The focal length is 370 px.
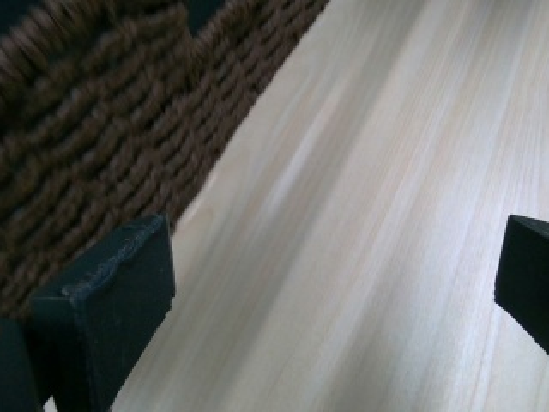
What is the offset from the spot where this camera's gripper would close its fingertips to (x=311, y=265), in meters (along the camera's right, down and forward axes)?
(0.001, 0.023, 0.076)

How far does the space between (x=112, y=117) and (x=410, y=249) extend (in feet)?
0.48

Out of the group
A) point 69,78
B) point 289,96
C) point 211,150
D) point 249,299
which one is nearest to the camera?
point 69,78

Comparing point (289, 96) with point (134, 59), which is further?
point (289, 96)

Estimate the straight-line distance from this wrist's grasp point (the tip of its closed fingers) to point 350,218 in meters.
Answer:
0.09

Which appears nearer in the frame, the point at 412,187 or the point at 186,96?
the point at 186,96

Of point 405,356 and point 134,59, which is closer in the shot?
point 134,59

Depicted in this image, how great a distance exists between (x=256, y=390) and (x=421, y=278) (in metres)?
0.09

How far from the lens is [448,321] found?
167mm

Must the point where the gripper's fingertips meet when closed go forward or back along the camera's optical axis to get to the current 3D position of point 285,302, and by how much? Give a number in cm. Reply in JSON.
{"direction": "forward", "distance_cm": 7.0}

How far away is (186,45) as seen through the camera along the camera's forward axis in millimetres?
156

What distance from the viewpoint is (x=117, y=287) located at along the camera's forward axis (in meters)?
0.07

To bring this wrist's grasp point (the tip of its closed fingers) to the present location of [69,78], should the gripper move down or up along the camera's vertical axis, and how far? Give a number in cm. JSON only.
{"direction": "up", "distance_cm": 4.6}

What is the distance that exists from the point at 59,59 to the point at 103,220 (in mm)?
65

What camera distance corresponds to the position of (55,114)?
0.12 meters

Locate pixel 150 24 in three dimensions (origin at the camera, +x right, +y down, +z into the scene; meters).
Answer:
(-0.044, -0.064, 0.135)

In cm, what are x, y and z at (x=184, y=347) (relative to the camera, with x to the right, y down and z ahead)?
(-4.2, 6.7, 17.9)

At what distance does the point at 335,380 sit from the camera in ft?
0.54

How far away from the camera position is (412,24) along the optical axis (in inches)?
9.99

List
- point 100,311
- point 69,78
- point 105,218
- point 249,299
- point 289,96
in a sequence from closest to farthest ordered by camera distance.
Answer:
point 100,311
point 69,78
point 105,218
point 249,299
point 289,96

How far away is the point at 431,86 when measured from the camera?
0.23 meters

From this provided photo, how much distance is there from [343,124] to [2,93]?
0.17m

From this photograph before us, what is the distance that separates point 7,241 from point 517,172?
0.23 metres

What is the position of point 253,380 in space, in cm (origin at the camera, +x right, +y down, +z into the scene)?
(-0.9, 7.9, 16.9)

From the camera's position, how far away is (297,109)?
0.23 metres

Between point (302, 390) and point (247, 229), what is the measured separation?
84mm

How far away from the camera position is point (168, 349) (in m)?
0.18
